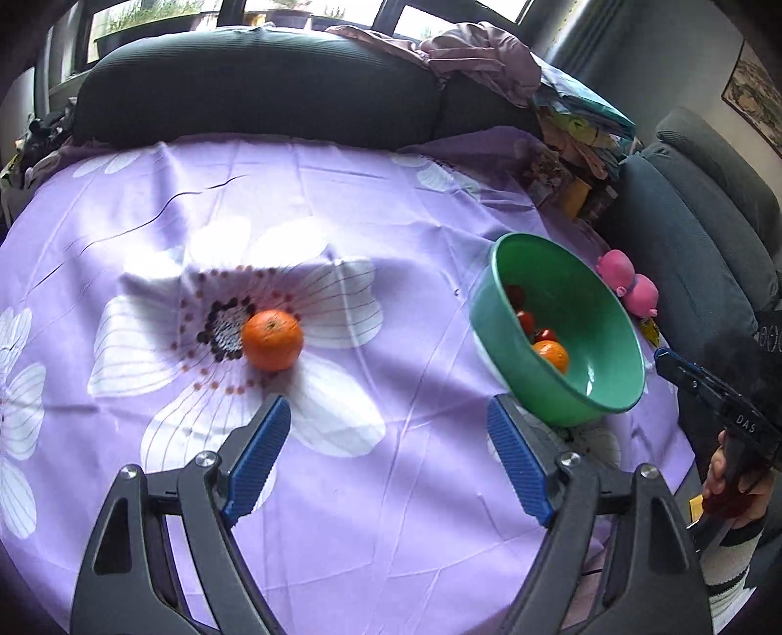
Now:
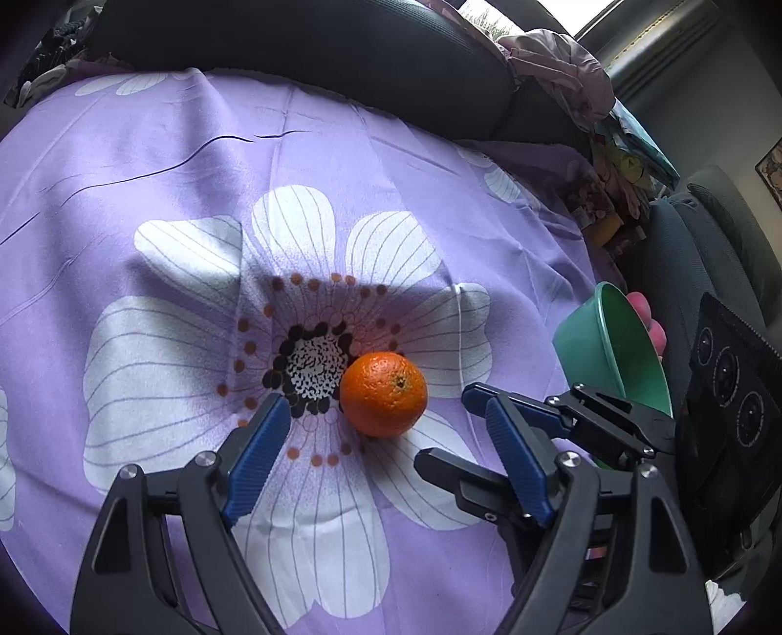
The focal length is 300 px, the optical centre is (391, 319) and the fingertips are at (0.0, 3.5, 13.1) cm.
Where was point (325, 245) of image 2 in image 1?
[237, 250]
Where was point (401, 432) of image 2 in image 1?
[287, 367]
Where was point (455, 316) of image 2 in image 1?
[337, 282]
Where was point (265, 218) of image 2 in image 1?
[200, 241]
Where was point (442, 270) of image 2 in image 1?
[326, 251]
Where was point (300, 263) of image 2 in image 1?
[217, 263]
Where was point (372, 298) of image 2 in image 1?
[266, 277]
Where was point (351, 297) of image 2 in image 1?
[251, 278]
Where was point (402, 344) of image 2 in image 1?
[298, 309]
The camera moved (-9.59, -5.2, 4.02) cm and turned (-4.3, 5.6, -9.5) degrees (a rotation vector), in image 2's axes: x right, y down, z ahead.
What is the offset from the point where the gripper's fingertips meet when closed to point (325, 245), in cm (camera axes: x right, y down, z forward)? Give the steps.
In image 1: (237, 250)
Lens distortion: too large to triangulate
Depth by eye ≈ 15.7 cm
Right of the camera ≈ -3.6 cm
Down from the camera ≈ -4.0 cm
From the fingertips = (right, down, depth) - fingertips = (-3.6, -4.0, 15.7) - (0.0, 3.5, 13.1) = (-3.6, -7.5, 2.6) cm
Would the fingertips close on that exact spot? no
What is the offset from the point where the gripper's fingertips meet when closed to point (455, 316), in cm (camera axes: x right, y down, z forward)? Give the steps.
In image 1: (337, 282)
Lens distortion: small
Corrected for the turn = (337, 282) rotated by (4.3, -5.6, 9.5) degrees = (314, 247)
Parallax in x = 314 - 455 = -141 px
Pixels from centre = 314 - 391 = -77 px
Depth = (focal length × move right - pixels from centre × move ahead) / parallax = (300 × (-9.59) - (-77) × 4.02) / (-141) = (-2877 - (-309.54)) / (-141) = -2567.46 / (-141) = 18.2 cm
Right of the camera = (x - centre x) × depth / focal length = (455 - 391) × 18.2 / 300 = 3.9 cm
Down from the camera = (y - centre y) × depth / focal length = (316 - 319) × 18.2 / 300 = -0.2 cm
From the fingertips = (right, down, depth) - fingertips = (3.9, -0.2, 18.2) - (0.0, 3.5, 13.1) = (3.9, -3.7, 5.1) cm
Would the fingertips close on that exact spot? no
